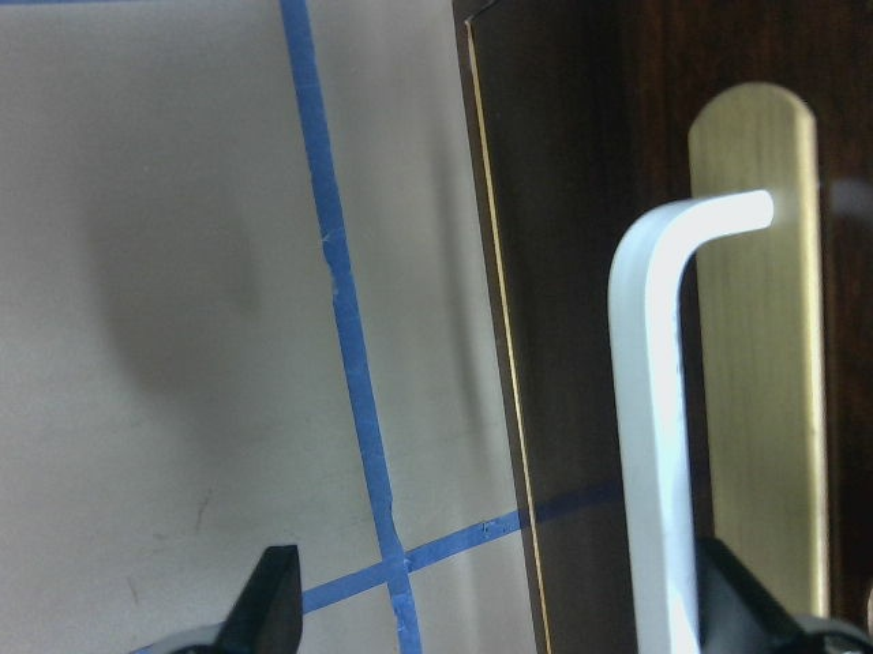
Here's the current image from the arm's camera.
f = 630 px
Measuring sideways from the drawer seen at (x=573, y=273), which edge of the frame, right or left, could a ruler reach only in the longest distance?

Left.

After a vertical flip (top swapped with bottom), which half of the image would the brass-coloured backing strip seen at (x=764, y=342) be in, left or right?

Right.

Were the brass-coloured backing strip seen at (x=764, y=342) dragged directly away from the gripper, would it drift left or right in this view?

Right.

